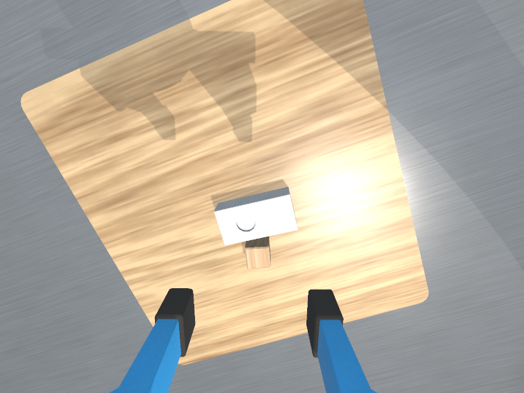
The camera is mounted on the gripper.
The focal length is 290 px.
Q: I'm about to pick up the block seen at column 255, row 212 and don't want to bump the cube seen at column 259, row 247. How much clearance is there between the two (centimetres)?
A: 0.7 cm
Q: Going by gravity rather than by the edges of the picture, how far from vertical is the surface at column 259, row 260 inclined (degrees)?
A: 90°
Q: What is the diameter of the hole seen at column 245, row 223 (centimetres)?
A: 1.7 cm
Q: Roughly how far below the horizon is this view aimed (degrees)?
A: 71°
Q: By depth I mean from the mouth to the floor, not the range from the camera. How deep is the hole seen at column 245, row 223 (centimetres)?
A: 0.3 cm
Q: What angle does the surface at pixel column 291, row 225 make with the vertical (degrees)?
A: 90°
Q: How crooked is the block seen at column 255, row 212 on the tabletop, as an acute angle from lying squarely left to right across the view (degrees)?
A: 14°
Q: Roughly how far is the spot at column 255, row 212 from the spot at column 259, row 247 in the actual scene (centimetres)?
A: 3.6 cm
